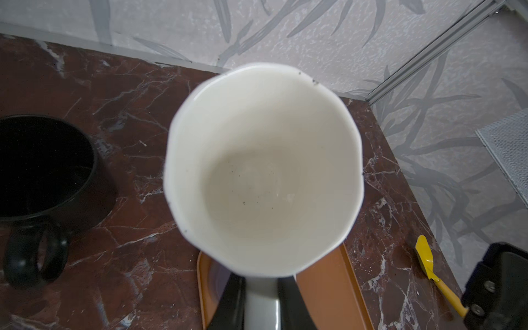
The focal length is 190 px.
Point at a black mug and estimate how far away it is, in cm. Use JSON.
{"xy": [57, 188], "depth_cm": 20.9}
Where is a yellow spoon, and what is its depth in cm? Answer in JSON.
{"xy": [422, 248], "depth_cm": 46.3}
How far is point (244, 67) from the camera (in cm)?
7.3
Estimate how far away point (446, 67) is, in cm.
55.4
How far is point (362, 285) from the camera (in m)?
0.36
